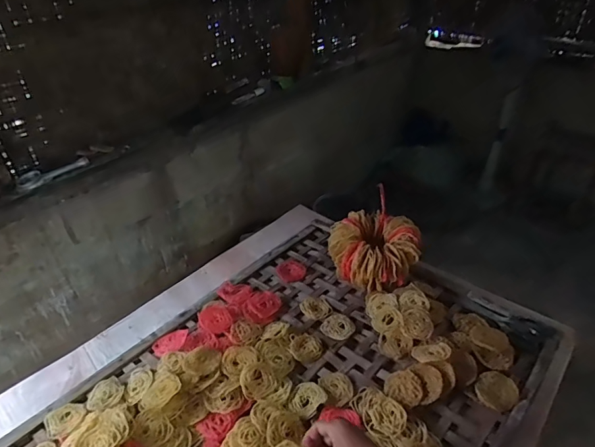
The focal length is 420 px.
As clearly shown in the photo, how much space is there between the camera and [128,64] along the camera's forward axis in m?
1.29

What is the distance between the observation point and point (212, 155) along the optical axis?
1621 mm

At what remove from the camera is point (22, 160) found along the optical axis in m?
1.17

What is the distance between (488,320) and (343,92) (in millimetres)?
1480

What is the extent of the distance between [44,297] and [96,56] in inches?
27.92

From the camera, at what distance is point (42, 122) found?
1181 mm

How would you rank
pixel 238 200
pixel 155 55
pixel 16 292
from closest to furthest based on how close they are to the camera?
pixel 16 292 < pixel 155 55 < pixel 238 200

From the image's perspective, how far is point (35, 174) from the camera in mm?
1176

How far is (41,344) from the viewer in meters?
1.28

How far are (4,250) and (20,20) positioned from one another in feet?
1.90

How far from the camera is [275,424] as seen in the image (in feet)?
2.25

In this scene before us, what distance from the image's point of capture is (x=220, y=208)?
1.72 metres

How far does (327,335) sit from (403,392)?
0.605 feet

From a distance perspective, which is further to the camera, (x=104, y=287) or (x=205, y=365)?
(x=104, y=287)

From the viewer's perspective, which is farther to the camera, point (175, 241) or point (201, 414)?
point (175, 241)

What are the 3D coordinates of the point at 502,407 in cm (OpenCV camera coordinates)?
(33.9, 30.2, 69.1)

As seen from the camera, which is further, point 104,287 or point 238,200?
point 238,200

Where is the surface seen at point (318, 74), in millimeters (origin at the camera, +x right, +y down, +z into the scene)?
(98, -696, 1975)

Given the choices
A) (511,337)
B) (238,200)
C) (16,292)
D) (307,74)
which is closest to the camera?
(511,337)

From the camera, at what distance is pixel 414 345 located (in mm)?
786

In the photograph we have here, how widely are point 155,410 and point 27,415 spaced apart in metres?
0.23

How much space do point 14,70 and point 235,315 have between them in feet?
2.80

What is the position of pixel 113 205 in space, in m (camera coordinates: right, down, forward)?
(-0.578, -0.057, 1.347)
